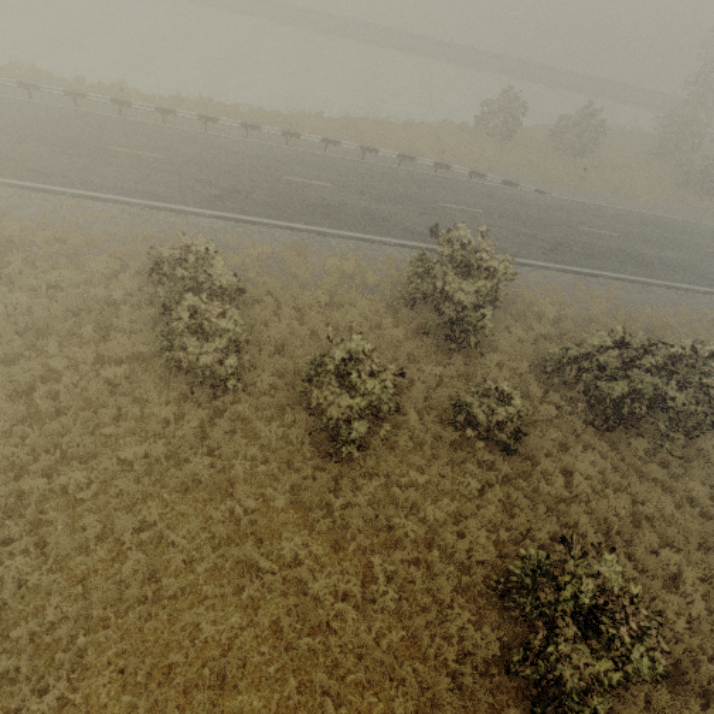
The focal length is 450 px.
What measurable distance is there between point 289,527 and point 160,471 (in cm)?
325

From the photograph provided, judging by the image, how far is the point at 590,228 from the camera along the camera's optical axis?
22.6 metres

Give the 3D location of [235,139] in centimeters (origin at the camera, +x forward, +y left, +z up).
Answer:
(2186, 603, 1090)

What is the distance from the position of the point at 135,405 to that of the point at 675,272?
77.2ft

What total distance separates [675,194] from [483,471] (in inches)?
1110

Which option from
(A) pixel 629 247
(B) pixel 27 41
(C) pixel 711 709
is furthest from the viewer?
(B) pixel 27 41

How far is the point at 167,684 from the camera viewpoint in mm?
8201

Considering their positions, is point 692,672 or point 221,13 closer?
point 692,672

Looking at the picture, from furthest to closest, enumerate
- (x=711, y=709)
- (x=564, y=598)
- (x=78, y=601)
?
(x=711, y=709), (x=78, y=601), (x=564, y=598)

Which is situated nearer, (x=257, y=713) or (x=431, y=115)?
(x=257, y=713)

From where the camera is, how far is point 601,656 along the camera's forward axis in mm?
7885

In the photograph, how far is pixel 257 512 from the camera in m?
10.2

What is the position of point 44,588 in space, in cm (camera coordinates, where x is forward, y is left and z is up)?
(872, 578, -424)

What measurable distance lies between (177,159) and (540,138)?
83.6 feet

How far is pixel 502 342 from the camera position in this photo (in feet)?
50.2

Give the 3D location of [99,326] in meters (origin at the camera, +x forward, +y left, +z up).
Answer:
(12.98, 7.37, 0.92)

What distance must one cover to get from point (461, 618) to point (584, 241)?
60.7 feet

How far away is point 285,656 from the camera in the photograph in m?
8.51

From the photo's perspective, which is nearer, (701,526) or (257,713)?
(257,713)

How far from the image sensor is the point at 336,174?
69.5 ft

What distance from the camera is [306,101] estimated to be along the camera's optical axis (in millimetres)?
29219

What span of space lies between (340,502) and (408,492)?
1651 millimetres
